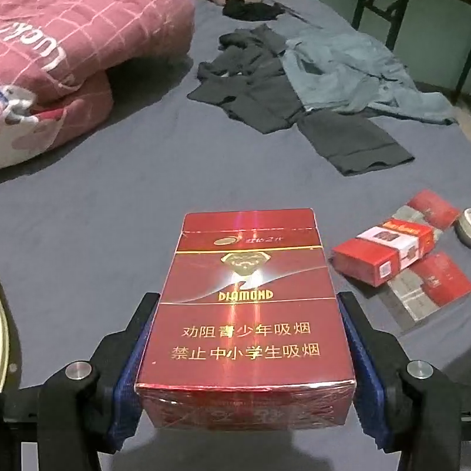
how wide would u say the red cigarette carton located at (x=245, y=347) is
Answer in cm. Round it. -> 5 centimetres.
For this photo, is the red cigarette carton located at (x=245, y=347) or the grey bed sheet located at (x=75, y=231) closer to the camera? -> The red cigarette carton.
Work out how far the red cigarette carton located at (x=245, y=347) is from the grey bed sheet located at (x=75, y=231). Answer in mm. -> 301 millimetres.
